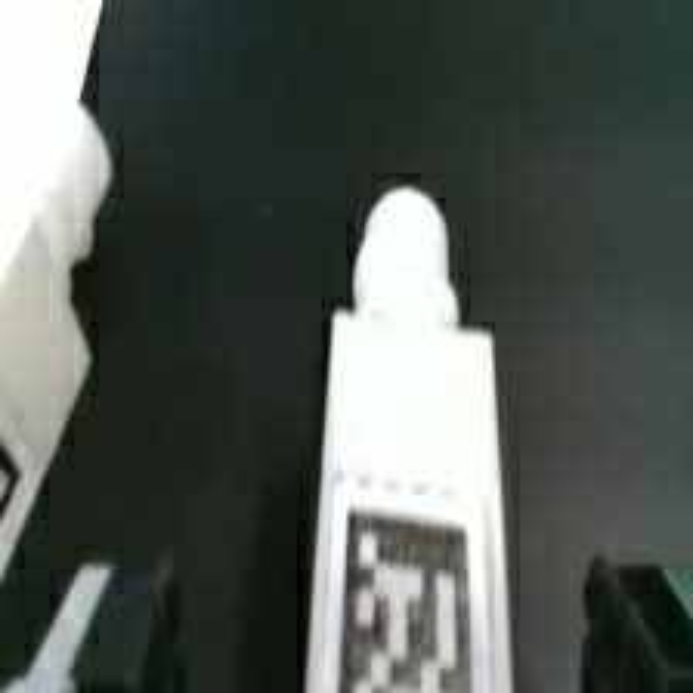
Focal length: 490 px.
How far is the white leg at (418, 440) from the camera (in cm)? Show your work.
True size ≈ 2.9 cm
Edge pixels: (323, 440), (496, 440)
Apparent size = 496 − 323 = 173 px
Depth = focal length × true size / apparent size = 490 × 2.9 / 173 = 8.2 cm
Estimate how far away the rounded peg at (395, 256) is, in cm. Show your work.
True size ≈ 2.0 cm
Edge pixels: (357, 256), (447, 256)
Apparent size = 447 − 357 = 90 px
Depth = focal length × true size / apparent size = 490 × 2.0 / 90 = 10.9 cm
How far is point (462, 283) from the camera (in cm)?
13.5
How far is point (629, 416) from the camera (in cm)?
12.2
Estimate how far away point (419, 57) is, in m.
0.167
